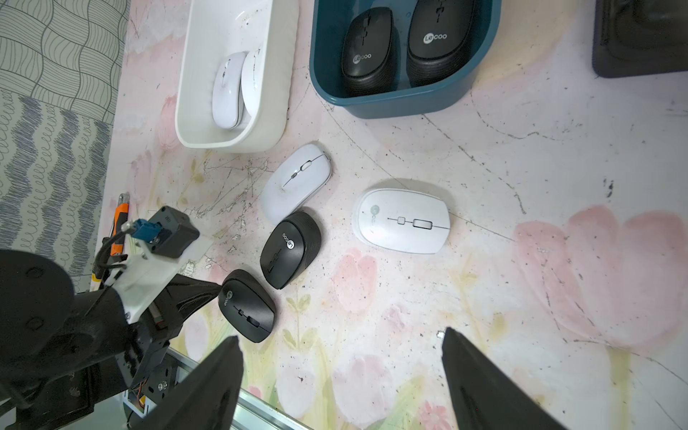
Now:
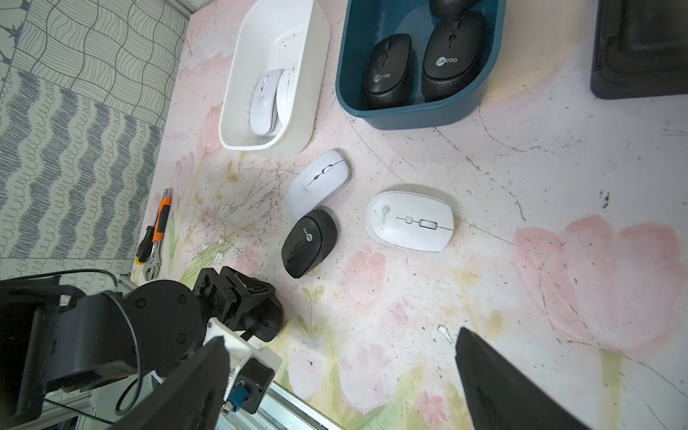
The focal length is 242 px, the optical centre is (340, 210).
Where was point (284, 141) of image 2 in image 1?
[254, 135]
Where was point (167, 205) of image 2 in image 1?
[124, 213]
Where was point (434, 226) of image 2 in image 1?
[429, 225]
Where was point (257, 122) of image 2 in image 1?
[221, 113]
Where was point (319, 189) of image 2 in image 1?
[297, 189]
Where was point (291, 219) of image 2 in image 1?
[269, 223]
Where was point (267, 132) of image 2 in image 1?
[234, 125]
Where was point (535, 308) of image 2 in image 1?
[539, 307]
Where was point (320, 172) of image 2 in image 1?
[298, 169]
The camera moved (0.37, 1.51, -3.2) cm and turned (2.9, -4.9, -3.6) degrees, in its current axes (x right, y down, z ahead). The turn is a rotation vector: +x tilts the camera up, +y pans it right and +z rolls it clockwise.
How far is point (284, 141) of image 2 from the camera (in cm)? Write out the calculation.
Same point in image 1: (254, 135)
Lens distortion: small
Corrected for the turn = (254, 135) rotated by (-2.9, 4.9, 3.6) degrees = (282, 146)
Parallax in y = 146 − 141 = 5 px, too small to triangulate
Depth by eye ≈ 33.5 cm
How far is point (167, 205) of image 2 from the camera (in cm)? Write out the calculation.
Same point in image 1: (124, 213)
Lens distortion: small
Corrected for the turn = (124, 213) rotated by (-2.9, 4.9, 3.6) degrees = (158, 213)
Parallax in x = 158 − 167 = -9 px, too small to triangulate
Depth by eye ≈ 56.9 cm
